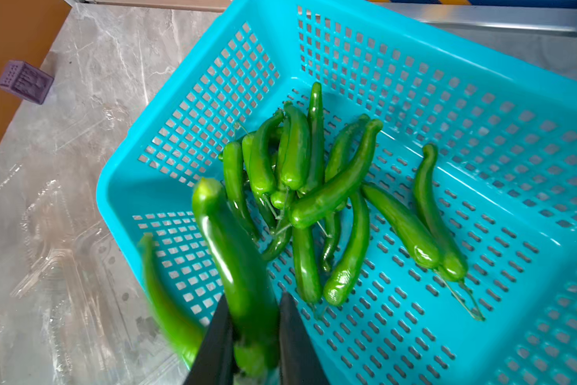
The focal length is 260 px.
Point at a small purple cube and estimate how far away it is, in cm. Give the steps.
Position in the image: (24, 79)
Endpoints: (18, 96), (32, 66)
Size in pixels = √((32 − 18)² + (96 − 66)²) = 33 px
True size ≈ 5.8 cm
Distance from the camera = focal length × true size / size in pixels = 260 × 5.8 / 33 = 45.7 cm
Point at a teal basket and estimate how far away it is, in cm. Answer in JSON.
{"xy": [535, 139], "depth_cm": 16.2}
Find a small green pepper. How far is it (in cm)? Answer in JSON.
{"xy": [413, 234], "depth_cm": 20.1}
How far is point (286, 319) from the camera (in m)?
0.080
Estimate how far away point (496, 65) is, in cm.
15.4
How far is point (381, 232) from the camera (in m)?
0.240
